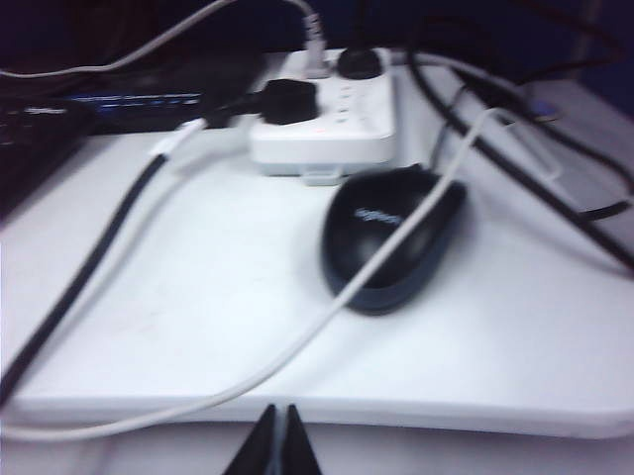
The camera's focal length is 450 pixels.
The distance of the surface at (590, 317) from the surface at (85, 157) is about 0.326 m.
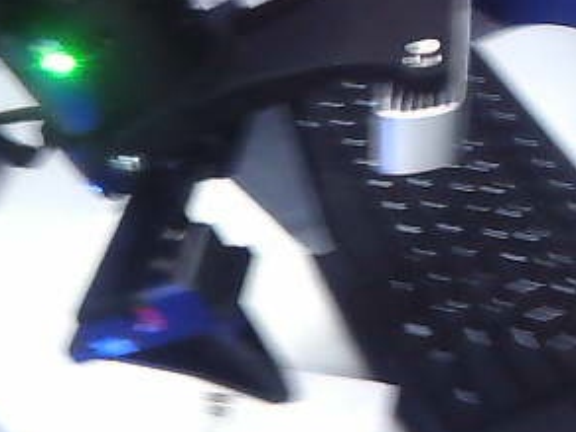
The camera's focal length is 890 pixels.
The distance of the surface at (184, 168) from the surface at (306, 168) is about 0.257 m.
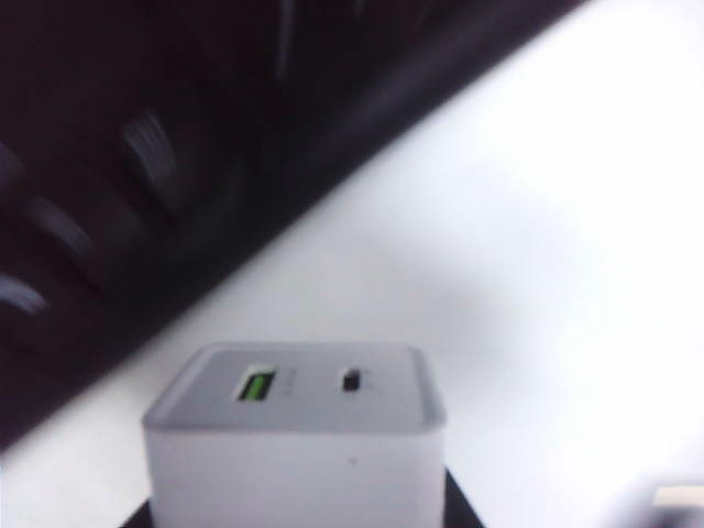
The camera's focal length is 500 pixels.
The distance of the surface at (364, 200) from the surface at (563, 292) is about 0.061 m.
